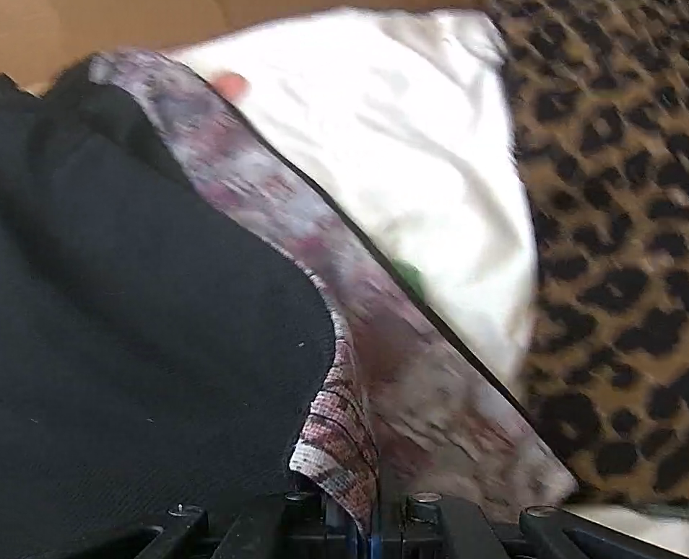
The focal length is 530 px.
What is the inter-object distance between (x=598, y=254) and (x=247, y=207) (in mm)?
189

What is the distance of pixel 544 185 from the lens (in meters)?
0.214

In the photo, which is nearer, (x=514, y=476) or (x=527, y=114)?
(x=514, y=476)

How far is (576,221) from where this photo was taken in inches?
8.38

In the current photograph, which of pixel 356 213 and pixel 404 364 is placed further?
pixel 356 213

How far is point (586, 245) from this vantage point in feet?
0.696

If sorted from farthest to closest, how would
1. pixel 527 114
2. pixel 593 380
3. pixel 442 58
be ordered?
pixel 442 58, pixel 527 114, pixel 593 380

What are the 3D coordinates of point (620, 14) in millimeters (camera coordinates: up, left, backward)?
(147, -144, -235)

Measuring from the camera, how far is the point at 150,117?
1.179 ft

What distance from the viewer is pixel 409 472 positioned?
0.623 ft

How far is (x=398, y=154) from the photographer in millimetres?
298

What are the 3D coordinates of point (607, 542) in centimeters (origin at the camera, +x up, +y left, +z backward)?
(-4.1, -4.2, -7.0)

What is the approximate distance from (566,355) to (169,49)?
483mm

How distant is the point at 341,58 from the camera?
0.365 metres

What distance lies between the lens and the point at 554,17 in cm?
25.2

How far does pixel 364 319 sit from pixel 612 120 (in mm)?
144

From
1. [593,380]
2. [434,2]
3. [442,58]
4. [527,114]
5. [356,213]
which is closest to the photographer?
[593,380]

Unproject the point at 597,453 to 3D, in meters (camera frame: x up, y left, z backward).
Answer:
(-0.062, -0.093, -0.173)

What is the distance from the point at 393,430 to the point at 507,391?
0.153 ft

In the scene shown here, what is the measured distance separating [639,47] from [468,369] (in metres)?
0.183

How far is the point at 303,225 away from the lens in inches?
11.05

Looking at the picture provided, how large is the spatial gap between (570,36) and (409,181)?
0.119 m
